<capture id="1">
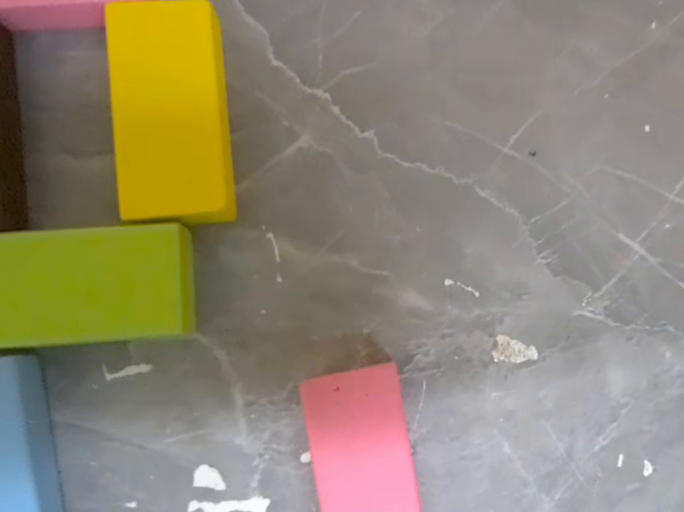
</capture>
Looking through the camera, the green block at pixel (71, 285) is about 18 centimeters away.
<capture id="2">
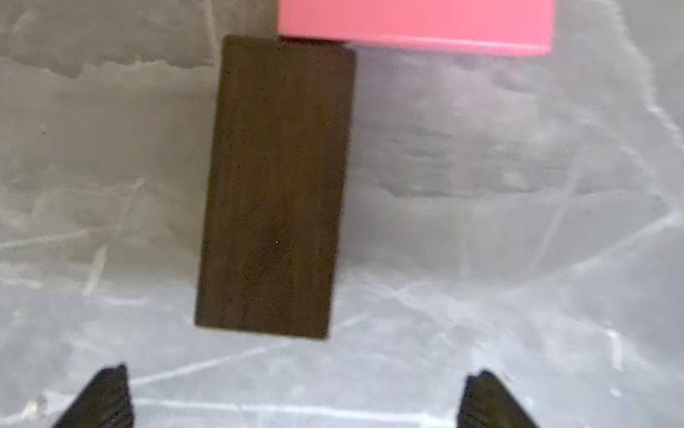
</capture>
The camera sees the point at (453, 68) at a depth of 14 centimeters.
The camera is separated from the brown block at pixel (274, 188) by 12 centimeters.
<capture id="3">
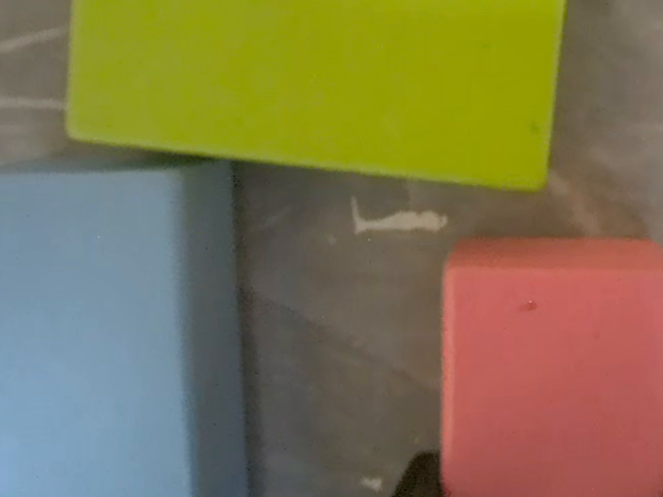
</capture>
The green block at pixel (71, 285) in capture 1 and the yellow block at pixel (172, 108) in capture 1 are 5 centimeters apart.
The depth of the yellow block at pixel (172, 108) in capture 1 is 19 centimeters.
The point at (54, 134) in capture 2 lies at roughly 13 centimeters from the camera.
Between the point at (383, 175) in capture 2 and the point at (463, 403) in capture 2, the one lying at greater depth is the point at (383, 175) in capture 2.
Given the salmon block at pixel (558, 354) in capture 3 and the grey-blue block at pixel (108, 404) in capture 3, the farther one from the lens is the grey-blue block.
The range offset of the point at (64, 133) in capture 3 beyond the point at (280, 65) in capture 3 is 3 centimeters.
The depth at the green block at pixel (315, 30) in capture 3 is 8 centimeters.
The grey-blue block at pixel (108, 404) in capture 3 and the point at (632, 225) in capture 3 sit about 7 centimeters from each other.
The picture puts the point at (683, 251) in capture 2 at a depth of 15 centimeters.
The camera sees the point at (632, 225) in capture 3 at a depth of 9 centimeters.
